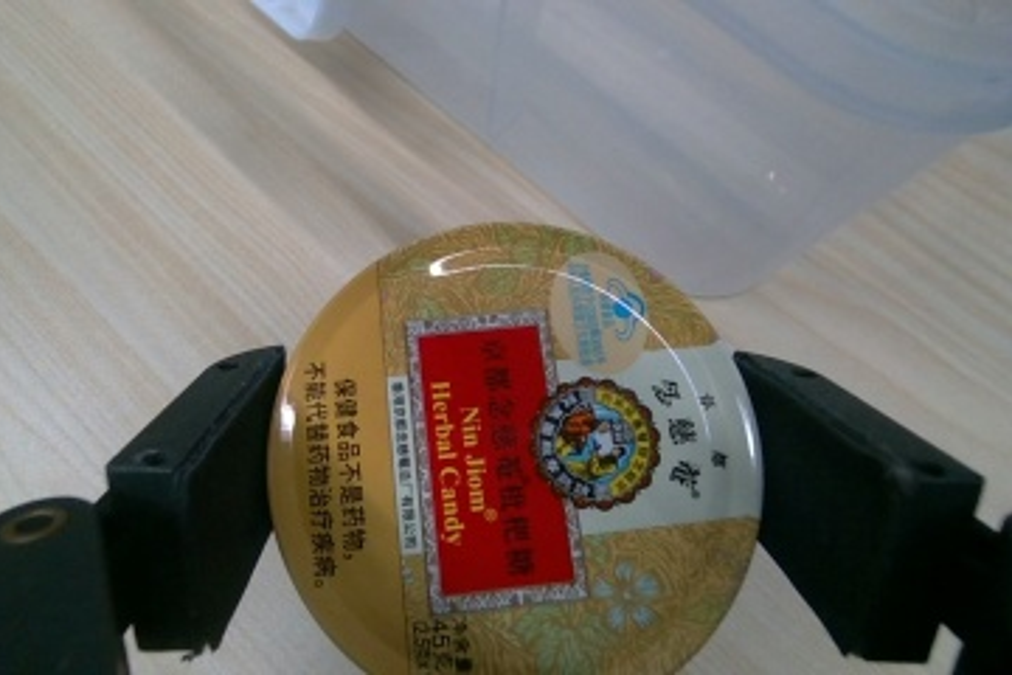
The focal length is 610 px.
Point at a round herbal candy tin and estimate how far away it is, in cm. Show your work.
Location: (515, 473)
Edge pixels: (271, 448), (757, 448)
Size in pixels = 757 - 271 = 486 px
Real size ≈ 6.4 cm
Distance = focal length × real size / size in pixels = 610 × 6.4 / 486 = 8.0 cm
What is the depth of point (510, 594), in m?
0.07
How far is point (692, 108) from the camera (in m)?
0.21
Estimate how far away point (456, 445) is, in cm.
7.9
